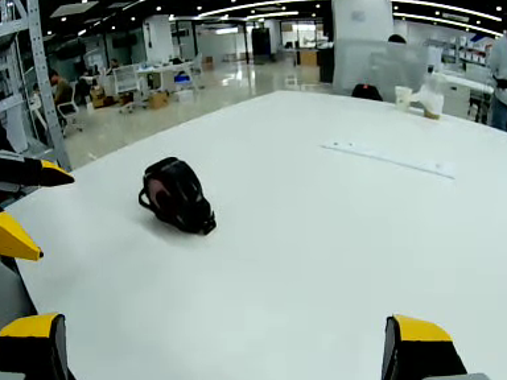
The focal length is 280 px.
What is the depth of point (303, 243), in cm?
31.4
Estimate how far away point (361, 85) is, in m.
1.071
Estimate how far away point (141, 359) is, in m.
0.197
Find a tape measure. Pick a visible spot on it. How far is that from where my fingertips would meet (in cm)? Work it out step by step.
Where the fingertips would meet: pixel (236, 309), depth ≈ 12.5 cm
Tape measure: pixel (177, 194), depth ≈ 33.9 cm
Ahead = object depth − fingertip depth = 33.9 − 12.5 = 21.4 cm
Right of the fingertips ≈ -6.6 cm
Down from the fingertips ≈ -4.7 cm
Straight-line distance = √(ahead² + right² + down²) = √(21.4² + (-6.6)² + (-4.7)²) = 22.9 cm
